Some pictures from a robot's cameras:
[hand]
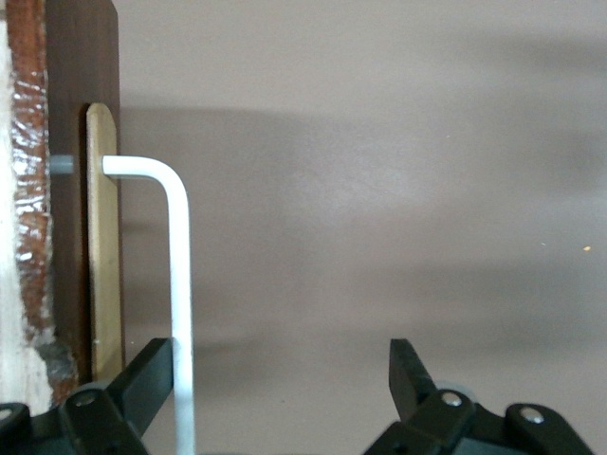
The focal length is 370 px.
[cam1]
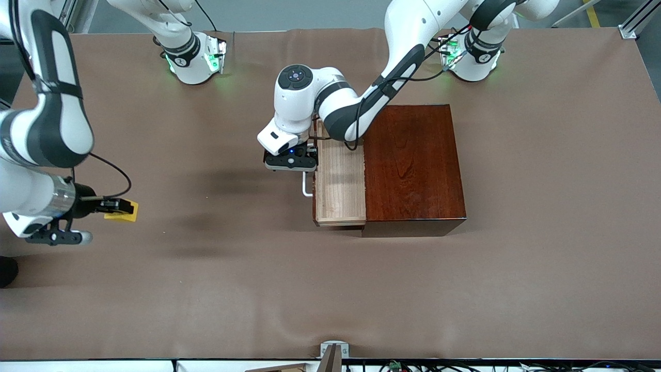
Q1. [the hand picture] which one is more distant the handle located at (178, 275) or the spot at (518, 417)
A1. The handle located at (178, 275)

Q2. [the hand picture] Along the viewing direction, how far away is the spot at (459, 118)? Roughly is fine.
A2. 33 cm

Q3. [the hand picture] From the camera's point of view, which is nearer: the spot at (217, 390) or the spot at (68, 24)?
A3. The spot at (68, 24)

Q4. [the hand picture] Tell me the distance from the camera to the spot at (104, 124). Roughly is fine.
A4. 14 cm

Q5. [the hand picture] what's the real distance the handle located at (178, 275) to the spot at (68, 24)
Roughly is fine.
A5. 10 cm

